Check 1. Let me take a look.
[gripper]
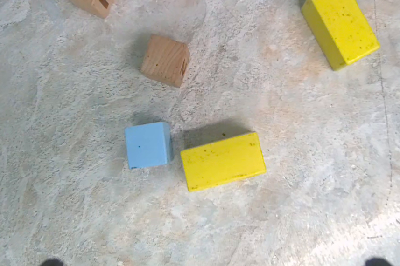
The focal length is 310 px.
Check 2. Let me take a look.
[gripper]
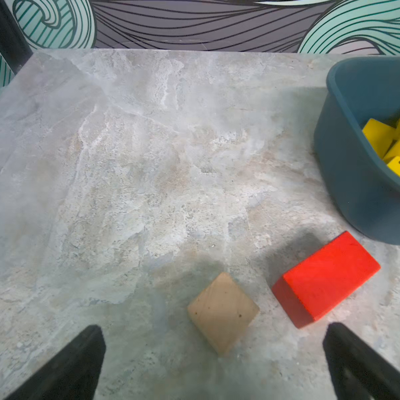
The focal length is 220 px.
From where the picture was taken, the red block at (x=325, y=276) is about thirteen centimetres away.
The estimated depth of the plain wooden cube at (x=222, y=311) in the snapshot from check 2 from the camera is twelve centimetres.
